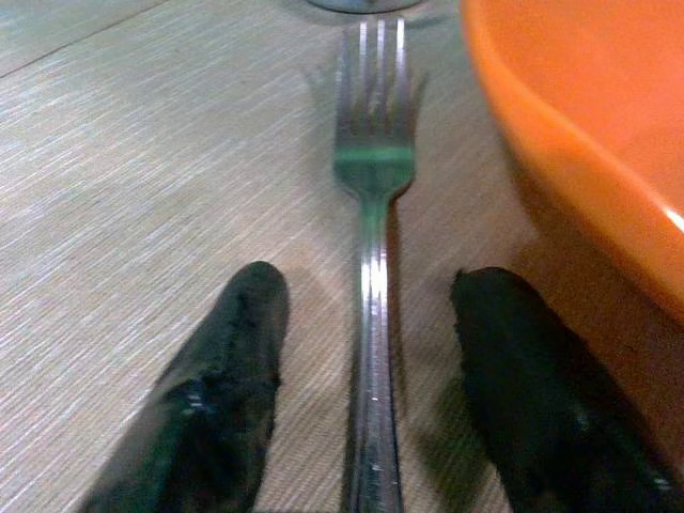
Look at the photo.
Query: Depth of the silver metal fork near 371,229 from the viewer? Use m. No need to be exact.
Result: 0.11 m
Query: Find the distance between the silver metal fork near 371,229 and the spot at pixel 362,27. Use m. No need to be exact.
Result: 0.09 m
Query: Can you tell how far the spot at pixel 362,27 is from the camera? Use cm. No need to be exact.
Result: 16 cm
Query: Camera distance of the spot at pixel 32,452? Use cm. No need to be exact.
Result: 9 cm
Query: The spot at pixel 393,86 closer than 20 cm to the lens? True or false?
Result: True
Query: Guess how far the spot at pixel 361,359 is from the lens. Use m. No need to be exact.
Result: 0.09 m
